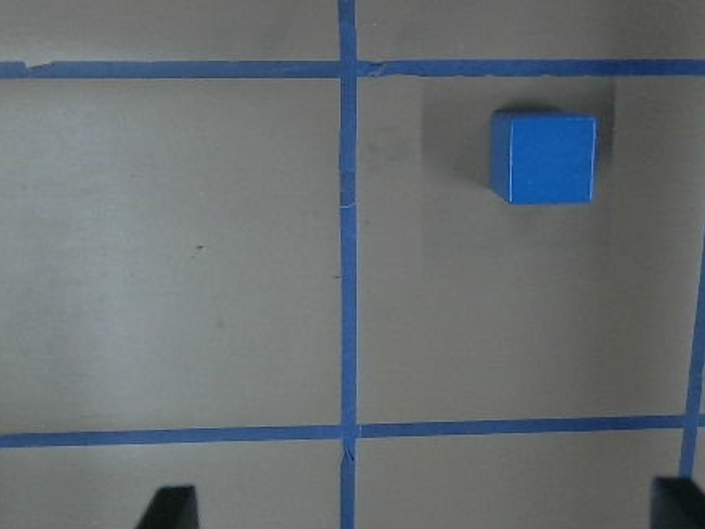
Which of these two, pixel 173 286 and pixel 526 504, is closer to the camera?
pixel 173 286

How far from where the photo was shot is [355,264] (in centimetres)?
47.6

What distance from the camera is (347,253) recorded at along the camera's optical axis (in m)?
0.474

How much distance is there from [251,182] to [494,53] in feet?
0.552

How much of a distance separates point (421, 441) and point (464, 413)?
3.6 cm

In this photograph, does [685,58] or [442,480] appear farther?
[442,480]

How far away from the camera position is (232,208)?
0.462 metres

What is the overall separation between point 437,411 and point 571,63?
243 millimetres

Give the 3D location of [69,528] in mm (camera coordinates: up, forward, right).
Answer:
(-179, 513, -192)

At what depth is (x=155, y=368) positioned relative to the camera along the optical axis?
1.601 ft

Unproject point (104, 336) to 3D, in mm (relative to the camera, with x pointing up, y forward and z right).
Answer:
(-46, 481, -159)

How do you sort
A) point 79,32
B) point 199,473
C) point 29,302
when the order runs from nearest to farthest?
point 79,32 → point 29,302 → point 199,473

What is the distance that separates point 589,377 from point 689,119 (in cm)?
18.2

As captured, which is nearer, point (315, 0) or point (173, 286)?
point (315, 0)

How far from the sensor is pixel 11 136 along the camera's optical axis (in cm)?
44.5

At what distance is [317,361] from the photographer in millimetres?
492

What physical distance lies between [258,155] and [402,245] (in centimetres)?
10.7

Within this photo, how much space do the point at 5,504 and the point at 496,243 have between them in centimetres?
37.0

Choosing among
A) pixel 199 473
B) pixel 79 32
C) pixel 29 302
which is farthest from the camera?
pixel 199 473

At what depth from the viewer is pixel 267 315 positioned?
0.482 metres

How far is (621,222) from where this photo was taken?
1.563 ft

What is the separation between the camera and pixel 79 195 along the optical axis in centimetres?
45.6

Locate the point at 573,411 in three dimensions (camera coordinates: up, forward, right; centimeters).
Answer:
(-10.1, 51.1, 15.1)
